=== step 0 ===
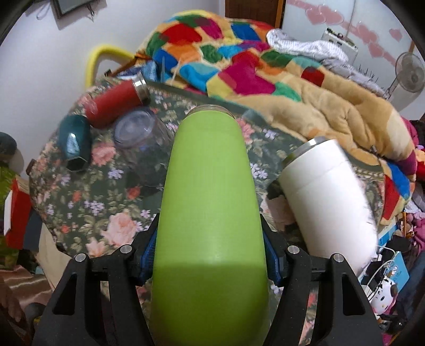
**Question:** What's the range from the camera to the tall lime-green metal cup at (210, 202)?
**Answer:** 3.2 inches.

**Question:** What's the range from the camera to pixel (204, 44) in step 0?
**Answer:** 20.0 inches.

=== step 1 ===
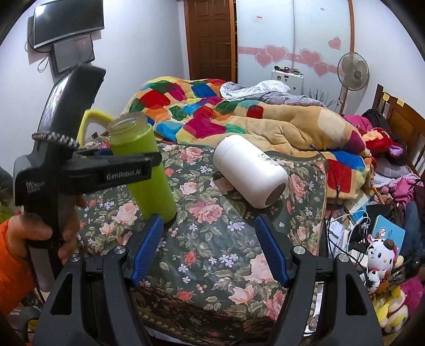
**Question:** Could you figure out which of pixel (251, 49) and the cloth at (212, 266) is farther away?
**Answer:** Pixel (251, 49).

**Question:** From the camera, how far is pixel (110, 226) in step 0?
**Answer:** 7.7 inches.

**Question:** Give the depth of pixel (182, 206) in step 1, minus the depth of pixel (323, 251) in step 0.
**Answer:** 7.6 inches.

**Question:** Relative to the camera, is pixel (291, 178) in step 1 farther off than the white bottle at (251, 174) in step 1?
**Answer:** Yep.

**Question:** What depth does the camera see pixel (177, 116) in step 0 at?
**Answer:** 10.2 inches.

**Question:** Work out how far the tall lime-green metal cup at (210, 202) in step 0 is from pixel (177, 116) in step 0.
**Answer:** 8.5 inches.

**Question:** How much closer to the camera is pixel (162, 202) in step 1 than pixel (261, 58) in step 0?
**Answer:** 9.4 inches.

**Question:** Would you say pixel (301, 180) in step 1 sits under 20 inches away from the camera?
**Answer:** Yep.

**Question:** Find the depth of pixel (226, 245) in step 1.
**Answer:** 9.8 inches.

